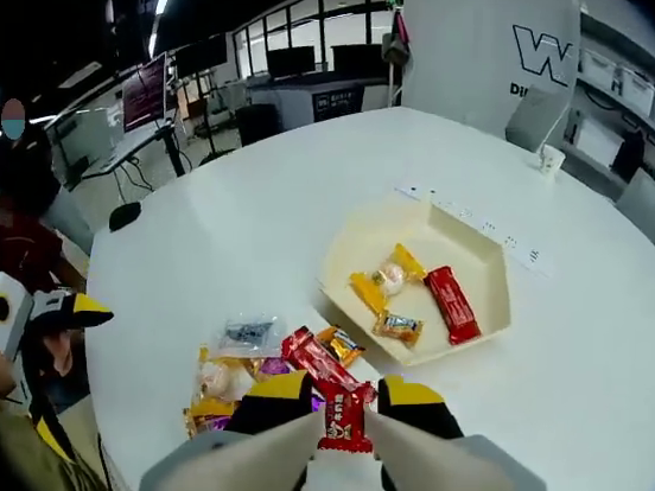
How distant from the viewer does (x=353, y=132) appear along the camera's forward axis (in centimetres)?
64.6

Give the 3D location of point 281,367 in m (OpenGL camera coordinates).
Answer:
(-0.040, -0.101, -0.190)

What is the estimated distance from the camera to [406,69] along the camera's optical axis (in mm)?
2004

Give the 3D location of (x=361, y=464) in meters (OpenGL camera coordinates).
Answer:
(0.023, -0.167, -0.135)

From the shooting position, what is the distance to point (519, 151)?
589 millimetres

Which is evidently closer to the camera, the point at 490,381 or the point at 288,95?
the point at 490,381

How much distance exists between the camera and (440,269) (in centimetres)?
24.6

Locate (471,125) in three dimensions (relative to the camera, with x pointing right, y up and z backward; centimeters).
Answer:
(136.1, 119.7, -191.7)

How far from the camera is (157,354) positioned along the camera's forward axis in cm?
21.2

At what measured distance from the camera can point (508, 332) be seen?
0.654ft

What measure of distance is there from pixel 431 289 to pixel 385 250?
2.97 inches

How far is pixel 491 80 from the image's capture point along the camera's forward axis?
5.029 feet

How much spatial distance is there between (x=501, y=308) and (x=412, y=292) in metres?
0.098

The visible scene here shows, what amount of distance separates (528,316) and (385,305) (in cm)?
17.6

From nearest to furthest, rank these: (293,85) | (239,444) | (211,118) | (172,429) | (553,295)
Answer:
(239,444), (172,429), (553,295), (293,85), (211,118)

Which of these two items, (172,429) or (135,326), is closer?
(172,429)

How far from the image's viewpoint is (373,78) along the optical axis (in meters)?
1.983

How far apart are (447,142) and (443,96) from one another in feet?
6.480

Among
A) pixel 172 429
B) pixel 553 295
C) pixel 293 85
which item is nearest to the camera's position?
pixel 172 429

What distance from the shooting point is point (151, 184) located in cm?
235.6

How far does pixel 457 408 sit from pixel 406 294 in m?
0.127

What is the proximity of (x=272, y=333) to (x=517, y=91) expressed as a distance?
8.599ft

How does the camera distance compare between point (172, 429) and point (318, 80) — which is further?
point (318, 80)
